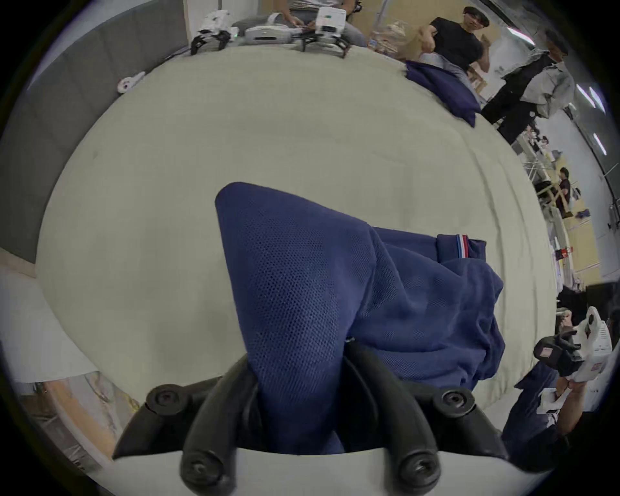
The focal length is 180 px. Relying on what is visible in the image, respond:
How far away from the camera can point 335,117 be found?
0.262m

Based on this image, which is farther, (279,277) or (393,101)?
(393,101)

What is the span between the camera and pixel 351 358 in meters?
0.071

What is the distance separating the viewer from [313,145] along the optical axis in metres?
0.246

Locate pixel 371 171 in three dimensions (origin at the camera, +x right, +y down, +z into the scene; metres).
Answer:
(0.094, -0.118, 0.254)

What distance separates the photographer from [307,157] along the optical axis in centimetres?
24.1

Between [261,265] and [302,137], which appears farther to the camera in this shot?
[302,137]

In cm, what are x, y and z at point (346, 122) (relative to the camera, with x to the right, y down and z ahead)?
(6.3, -21.7, 26.4)

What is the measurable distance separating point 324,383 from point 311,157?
25.8 cm

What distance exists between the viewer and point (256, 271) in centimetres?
6.8

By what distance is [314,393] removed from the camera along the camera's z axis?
0.203 feet

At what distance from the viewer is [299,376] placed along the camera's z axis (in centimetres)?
6.1

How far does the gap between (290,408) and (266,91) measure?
418 millimetres

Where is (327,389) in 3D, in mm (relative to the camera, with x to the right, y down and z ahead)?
(7, 61, 64)

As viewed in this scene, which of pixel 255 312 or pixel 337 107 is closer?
pixel 255 312

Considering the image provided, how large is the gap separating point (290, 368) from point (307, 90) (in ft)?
1.328

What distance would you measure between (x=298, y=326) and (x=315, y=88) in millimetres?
402

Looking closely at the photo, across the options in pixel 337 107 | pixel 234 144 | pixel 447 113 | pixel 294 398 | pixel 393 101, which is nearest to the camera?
pixel 294 398

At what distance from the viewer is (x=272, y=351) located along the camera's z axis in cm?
6.2

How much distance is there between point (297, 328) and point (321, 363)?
0.019 metres

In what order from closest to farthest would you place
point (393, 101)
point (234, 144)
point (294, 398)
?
point (294, 398) → point (234, 144) → point (393, 101)

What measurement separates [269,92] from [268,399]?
1.337ft

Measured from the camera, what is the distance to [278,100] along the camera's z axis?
9.89 inches
